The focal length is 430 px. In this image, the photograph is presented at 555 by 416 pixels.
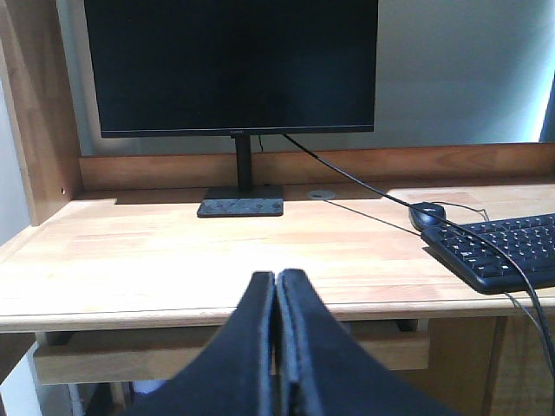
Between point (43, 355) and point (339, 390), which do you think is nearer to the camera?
point (339, 390)

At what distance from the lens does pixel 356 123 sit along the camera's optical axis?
851 millimetres

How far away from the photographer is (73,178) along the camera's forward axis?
98.1 cm

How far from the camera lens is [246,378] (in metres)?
0.07

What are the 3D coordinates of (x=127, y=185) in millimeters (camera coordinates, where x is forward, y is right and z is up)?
(1034, -368, 18)

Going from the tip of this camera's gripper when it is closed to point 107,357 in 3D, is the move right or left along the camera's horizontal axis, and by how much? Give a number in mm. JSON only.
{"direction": "left", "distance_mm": 230}

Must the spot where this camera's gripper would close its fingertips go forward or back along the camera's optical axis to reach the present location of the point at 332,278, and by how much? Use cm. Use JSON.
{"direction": "forward", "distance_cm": 50.0}

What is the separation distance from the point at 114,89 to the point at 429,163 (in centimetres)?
73.4

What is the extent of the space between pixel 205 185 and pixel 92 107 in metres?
0.35

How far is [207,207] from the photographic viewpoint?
2.909 feet

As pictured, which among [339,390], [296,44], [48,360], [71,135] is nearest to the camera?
[339,390]

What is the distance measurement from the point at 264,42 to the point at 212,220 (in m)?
0.36

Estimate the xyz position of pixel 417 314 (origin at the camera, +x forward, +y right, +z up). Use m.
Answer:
(0.563, 0.179, -0.158)

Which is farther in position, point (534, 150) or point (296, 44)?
point (534, 150)

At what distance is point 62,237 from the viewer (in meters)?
0.77

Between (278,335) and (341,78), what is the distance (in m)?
0.78

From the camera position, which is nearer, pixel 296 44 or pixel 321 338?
pixel 321 338

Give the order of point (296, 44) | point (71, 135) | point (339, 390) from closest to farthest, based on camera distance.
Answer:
point (339, 390) < point (296, 44) < point (71, 135)

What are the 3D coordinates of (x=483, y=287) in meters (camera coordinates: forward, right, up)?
(0.570, 0.267, -0.124)

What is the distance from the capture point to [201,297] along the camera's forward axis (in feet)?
1.90

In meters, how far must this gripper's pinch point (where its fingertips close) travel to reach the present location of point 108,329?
0.51

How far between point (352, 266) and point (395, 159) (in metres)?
0.48

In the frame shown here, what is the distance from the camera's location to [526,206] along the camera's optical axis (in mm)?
882

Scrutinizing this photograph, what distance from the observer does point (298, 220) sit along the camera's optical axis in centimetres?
83.1

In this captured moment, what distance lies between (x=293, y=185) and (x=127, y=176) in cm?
39.7

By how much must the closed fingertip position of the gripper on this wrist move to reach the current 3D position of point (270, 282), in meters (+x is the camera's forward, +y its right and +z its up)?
(-0.014, -0.003, 0.008)

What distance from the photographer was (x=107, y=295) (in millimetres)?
587
